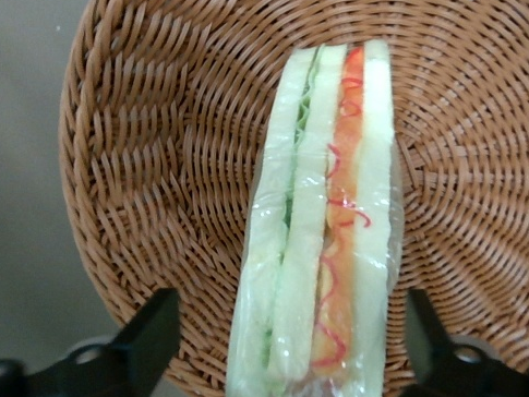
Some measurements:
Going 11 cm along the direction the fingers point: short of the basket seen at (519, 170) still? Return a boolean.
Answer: false
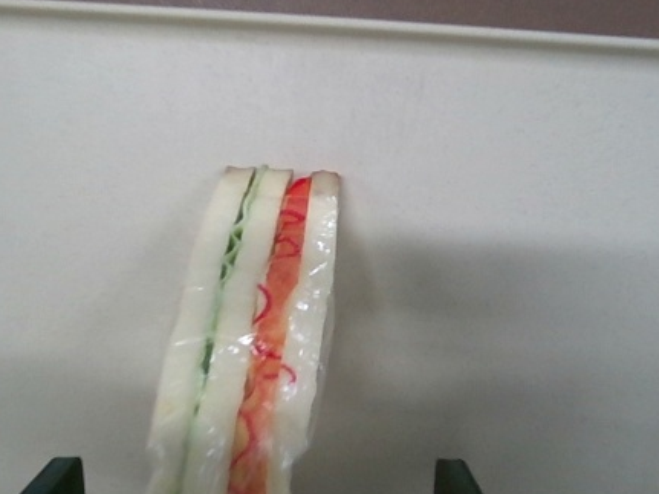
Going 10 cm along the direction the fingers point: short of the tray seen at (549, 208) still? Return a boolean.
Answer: false
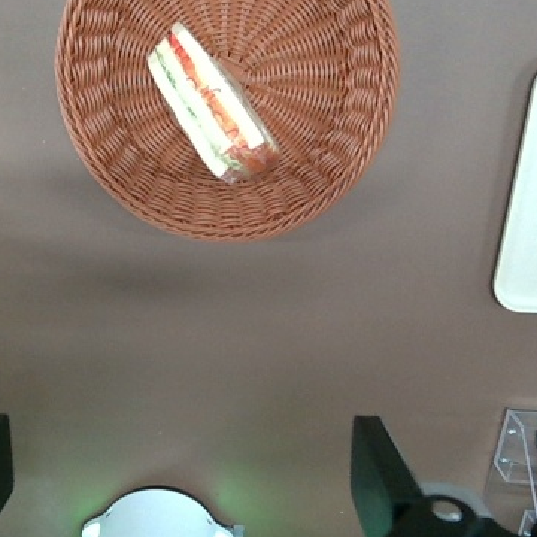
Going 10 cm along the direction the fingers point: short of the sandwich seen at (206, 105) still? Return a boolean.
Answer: true
